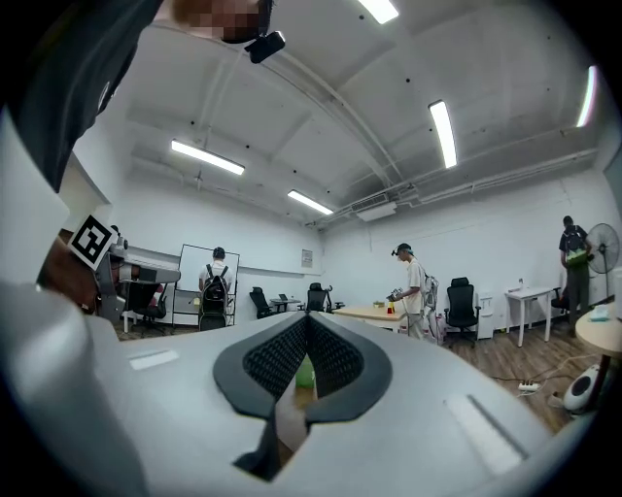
1. Which is farther from the spot the photo was taken from, pixel [394, 192] or pixel [191, 295]?
a. pixel [394, 192]
b. pixel [191, 295]
a. pixel [394, 192]
2. I'd like the distance from the camera to pixel [207, 213].
a. 9.8 feet
b. 4.8 feet
c. 2.3 feet
d. 1.1 feet
a. 9.8 feet
3. How far from the camera would you say pixel [241, 179] is?
a. 20.0 feet
b. 10.1 feet
b. 10.1 feet
4. Could you estimate how far pixel [177, 297] is from the camera?
a. 23.3 feet
b. 13.0 feet
c. 7.2 feet
d. 42.0 feet
c. 7.2 feet
5. What's the z-distance of pixel [189, 172] from the camera?
a. 8.4 feet
b. 29.7 feet
c. 15.8 feet
a. 8.4 feet
6. Give me the range from the camera to pixel [361, 142].
a. 4.8 feet
b. 16.8 feet
c. 7.3 feet
d. 11.1 feet
c. 7.3 feet
